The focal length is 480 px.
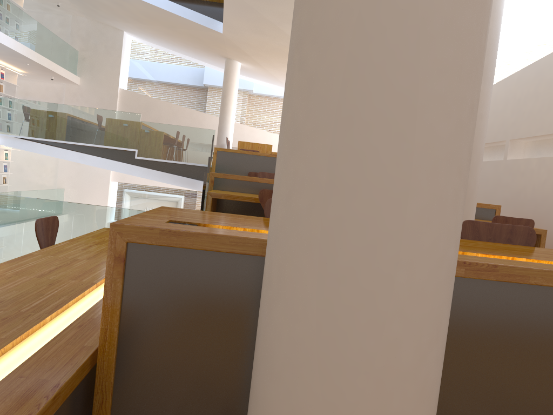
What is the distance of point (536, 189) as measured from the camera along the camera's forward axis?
5.52 metres

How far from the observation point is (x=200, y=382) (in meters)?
1.37

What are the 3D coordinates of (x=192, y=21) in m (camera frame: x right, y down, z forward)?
(-1.80, -3.97, 10.24)

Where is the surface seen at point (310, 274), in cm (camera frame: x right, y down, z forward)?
(7, 13, 94)

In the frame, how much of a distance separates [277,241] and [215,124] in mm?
14092

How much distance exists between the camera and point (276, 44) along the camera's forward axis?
10.0 metres

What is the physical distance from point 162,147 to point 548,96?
7.36m

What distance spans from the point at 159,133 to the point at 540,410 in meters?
9.69

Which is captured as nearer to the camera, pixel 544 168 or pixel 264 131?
pixel 544 168

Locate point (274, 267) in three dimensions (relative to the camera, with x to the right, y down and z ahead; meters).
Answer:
(-0.01, 0.13, 1.02)

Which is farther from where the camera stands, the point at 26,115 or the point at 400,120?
the point at 26,115

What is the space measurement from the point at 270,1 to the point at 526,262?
6.80 metres

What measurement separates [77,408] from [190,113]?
1394cm

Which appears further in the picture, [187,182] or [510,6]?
[187,182]

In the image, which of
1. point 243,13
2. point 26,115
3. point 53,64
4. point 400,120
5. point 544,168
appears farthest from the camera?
point 53,64

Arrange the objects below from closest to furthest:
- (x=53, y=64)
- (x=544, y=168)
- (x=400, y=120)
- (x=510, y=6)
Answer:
(x=400, y=120)
(x=544, y=168)
(x=510, y=6)
(x=53, y=64)

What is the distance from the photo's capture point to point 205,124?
48.3 ft

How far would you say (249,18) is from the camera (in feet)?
27.9

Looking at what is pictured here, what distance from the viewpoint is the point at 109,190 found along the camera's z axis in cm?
1466

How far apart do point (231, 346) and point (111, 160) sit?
9.64m

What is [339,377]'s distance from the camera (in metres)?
0.92

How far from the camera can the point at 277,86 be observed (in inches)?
590

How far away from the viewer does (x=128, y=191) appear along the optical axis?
15.0 m
